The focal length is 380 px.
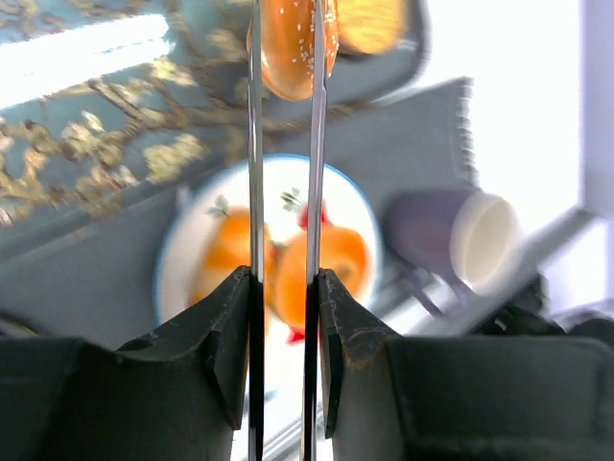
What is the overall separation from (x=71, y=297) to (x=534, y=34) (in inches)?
22.27

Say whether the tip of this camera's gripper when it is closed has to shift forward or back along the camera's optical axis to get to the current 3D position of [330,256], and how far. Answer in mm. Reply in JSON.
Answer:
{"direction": "forward", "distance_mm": 155}

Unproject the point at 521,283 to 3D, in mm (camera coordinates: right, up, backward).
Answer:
(324, -72, -546)

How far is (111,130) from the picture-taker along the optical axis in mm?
246

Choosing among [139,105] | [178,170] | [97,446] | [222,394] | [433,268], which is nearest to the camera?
[97,446]

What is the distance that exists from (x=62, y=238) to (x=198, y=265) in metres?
0.091

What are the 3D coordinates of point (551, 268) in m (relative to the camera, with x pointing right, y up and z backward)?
(0.395, -0.054, -0.587)

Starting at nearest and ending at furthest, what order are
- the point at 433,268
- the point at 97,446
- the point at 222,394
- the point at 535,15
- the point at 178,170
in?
the point at 97,446, the point at 222,394, the point at 178,170, the point at 433,268, the point at 535,15

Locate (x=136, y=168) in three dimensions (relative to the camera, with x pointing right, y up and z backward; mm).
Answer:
(-112, 45, -258)

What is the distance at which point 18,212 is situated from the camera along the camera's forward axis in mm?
230

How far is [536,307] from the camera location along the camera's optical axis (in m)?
0.576

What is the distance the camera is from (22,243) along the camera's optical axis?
233 millimetres

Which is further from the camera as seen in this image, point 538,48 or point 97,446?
point 538,48

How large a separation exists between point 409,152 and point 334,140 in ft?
0.308

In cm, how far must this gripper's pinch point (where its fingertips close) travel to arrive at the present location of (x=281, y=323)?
19.9

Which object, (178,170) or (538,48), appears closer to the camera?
(178,170)

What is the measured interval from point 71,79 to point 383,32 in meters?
0.237

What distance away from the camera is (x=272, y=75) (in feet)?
0.700

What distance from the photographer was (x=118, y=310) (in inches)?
10.60

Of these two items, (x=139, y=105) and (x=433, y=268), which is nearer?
(x=139, y=105)

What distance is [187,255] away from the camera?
0.282 m

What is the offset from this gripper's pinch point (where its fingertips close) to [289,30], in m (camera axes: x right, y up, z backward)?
(0.000, 0.124, -0.047)

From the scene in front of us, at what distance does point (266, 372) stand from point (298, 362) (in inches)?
1.34

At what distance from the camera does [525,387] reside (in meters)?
0.031

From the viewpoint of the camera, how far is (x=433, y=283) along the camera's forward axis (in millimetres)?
443

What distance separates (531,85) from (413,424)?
56.5cm

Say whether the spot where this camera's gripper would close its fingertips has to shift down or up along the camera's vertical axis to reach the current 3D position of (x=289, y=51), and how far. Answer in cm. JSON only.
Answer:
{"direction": "up", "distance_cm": 11.5}
